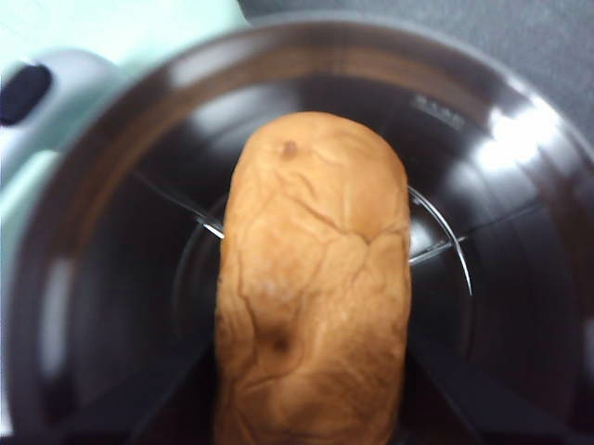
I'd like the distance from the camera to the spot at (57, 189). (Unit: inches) Estimated at 4.2 in.
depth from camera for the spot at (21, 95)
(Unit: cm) Estimated at 12.9 cm.
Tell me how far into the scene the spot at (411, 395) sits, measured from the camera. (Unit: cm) Somewhere near 9.2 cm.
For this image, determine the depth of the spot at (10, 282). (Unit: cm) Roughly 10.0 cm.
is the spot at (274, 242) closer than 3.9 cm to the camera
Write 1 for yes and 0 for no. 0
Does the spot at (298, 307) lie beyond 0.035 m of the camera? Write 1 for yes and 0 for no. 1
